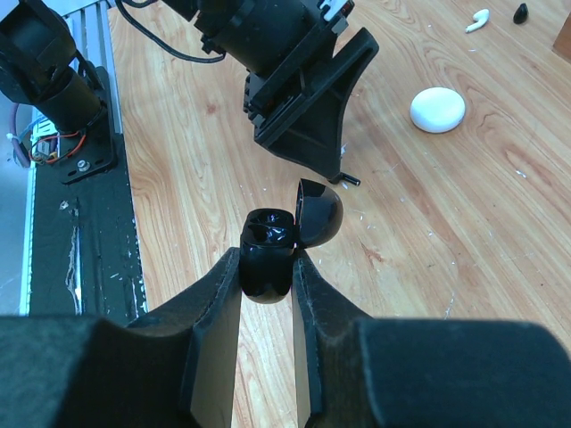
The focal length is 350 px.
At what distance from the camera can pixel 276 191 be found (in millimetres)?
344

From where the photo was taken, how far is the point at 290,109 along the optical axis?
0.228 metres

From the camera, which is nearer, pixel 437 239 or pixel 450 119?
pixel 437 239

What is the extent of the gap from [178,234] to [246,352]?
0.136 metres

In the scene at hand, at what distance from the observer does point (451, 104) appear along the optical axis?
325mm

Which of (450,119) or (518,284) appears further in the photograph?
(450,119)

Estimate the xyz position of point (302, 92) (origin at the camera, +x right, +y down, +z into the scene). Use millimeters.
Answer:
(12, -77, 222)

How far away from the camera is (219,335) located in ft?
0.293

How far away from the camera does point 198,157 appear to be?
388 millimetres

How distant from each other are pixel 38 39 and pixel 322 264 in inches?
13.87

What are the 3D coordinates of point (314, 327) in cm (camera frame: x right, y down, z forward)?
(0.6, 2.3, 6.8)

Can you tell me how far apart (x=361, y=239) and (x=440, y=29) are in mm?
285

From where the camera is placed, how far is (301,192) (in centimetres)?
13.5

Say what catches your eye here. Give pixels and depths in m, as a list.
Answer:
- black charging case (268, 254): 0.123 m
- white earbud (479, 20): 0.391 m

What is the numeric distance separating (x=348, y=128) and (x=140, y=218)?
0.237 m

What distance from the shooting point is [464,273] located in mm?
270

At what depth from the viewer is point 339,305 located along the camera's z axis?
3.38 inches

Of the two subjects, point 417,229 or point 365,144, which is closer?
point 417,229
